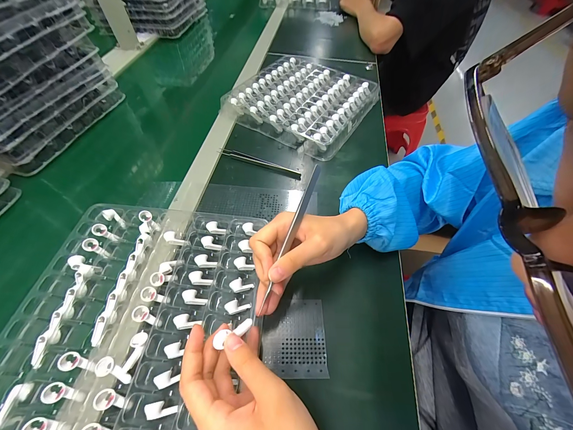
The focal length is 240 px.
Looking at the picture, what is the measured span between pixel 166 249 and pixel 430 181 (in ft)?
1.16

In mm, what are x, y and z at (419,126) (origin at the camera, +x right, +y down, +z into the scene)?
(605, -403, 1098)

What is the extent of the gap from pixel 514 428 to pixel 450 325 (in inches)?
5.20

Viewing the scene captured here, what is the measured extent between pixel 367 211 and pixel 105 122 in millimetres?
572

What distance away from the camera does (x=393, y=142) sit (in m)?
1.53

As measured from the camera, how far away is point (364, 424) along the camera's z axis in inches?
9.04

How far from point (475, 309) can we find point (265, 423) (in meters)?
0.27

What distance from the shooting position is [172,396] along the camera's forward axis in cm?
23.0

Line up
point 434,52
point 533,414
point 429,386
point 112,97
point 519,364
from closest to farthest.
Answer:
point 533,414 → point 519,364 → point 429,386 → point 112,97 → point 434,52

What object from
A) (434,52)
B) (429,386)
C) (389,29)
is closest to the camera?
(429,386)

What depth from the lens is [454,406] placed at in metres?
0.33

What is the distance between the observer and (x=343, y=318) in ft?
0.93

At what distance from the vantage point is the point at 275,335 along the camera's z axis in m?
0.27

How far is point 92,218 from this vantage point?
0.33 m

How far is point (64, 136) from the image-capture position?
45.0 centimetres

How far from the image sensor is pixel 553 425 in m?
0.20

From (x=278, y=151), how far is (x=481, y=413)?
0.47 m

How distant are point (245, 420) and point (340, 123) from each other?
456mm

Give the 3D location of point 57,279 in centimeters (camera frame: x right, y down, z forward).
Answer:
(-27.1, 7.6, 28.7)

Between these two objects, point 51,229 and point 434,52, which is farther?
point 434,52

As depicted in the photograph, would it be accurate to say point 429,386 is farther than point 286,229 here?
Yes

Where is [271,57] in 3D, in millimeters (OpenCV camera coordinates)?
(-40, -418, 644)

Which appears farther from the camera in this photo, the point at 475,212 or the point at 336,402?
the point at 475,212
